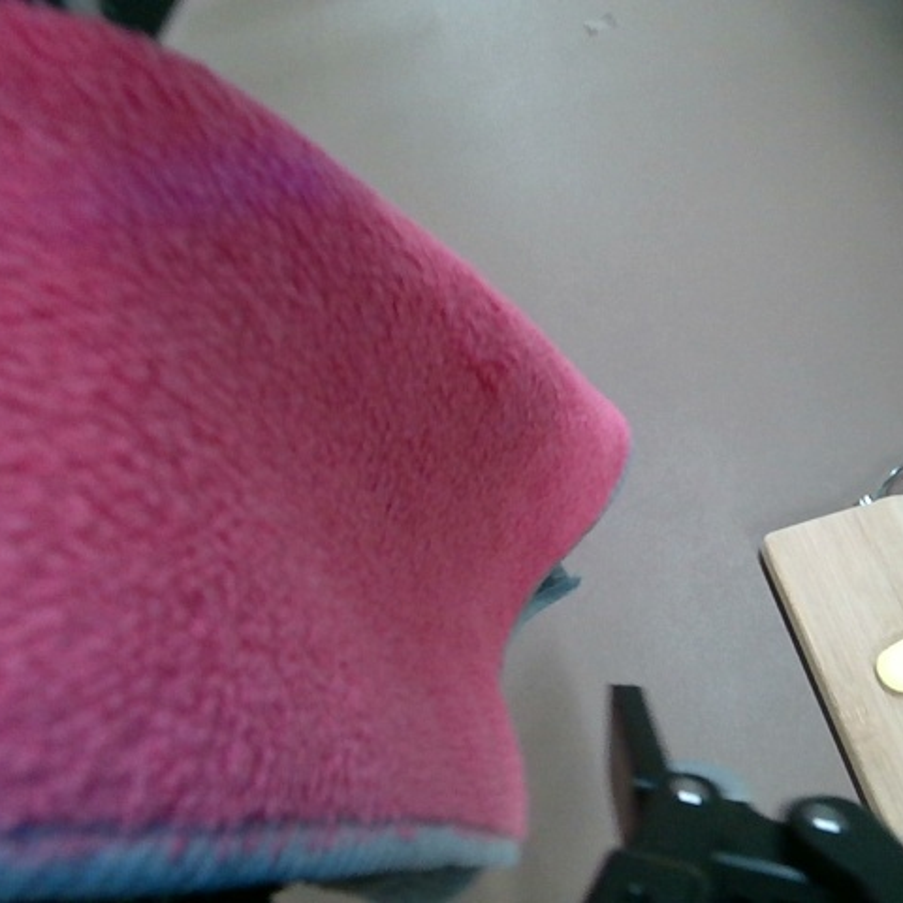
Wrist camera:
(1) Along the horizontal axis, does the cloth at 260,471 sit right of the gripper? Yes or no?
Solution: no
(2) Which way — left or right — should the gripper slide to line up with the wooden cutting board at 862,574?
Solution: right
(3) What depth direction, closer to the camera or farther from it, takes the cloth at 260,471 to the wooden cutting board at 862,574?
Solution: farther
